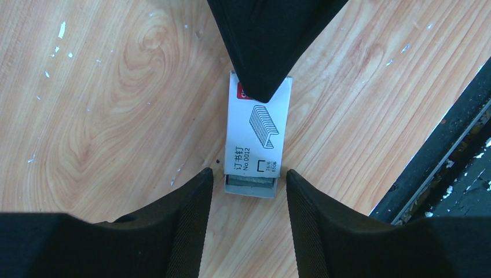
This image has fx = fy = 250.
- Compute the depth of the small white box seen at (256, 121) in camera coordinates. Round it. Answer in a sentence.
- From where the picture was taken, the small white box seen at (256, 121) is about 13 centimetres away.
